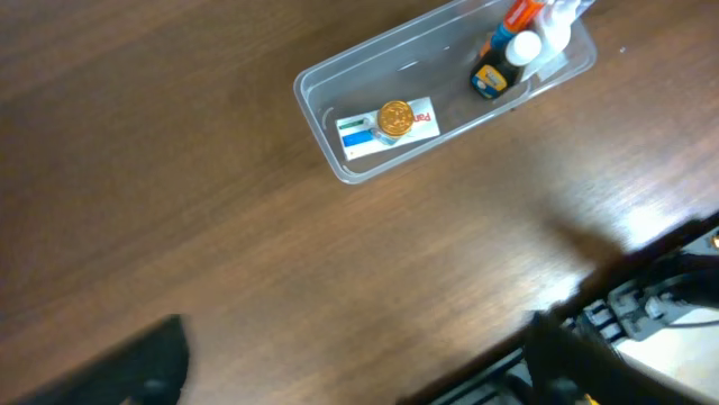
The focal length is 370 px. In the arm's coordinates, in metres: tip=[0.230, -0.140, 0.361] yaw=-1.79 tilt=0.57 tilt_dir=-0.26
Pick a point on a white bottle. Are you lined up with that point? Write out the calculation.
White bottle: pixel (555, 26)
Spot straight below the gripper: (349, 263)
Offset right in the picture ≈ 0.217 m
Offset up in the picture ≈ 0.262 m
Picture right, in the arm's axes = (cos(yaw), sin(yaw)) = (cos(-1.79), sin(-1.79)) = (-0.217, -0.976)
Picture up, in the arm's axes = (-sin(yaw), cos(yaw)) = (0.976, -0.217)
Move = offset right × picture right + offset up × picture up = 0.217 × (-0.217, -0.976) + 0.262 × (0.976, -0.217) = (0.209, -0.269) m
Goal = tip + move = (0.230, -0.140) + (0.209, -0.269) = (0.439, -0.409) m
Distance to move = √(0.209² + (-0.269)²) = 0.341 m
Lined up (within 0.02 m)? 0.341 ≥ 0.02, so no
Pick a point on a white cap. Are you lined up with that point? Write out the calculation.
White cap: pixel (525, 44)
Spot straight below the gripper: (349, 263)
Offset right in the picture ≈ 0.180 m
Offset up in the picture ≈ 0.236 m
Picture right, in the arm's axes = (cos(yaw), sin(yaw)) = (cos(-1.79), sin(-1.79)) = (-0.217, -0.976)
Picture up, in the arm's axes = (-sin(yaw), cos(yaw)) = (0.976, -0.217)
Move = offset right × picture right + offset up × picture up = 0.180 × (-0.217, -0.976) + 0.236 × (0.976, -0.217) = (0.191, -0.227) m
Goal = tip + move = (0.230, -0.140) + (0.191, -0.227) = (0.421, -0.367) m
Distance to move = √(0.191² + (-0.227)²) = 0.297 m
Lined up (within 0.02 m)? 0.297 ≥ 0.02, so no
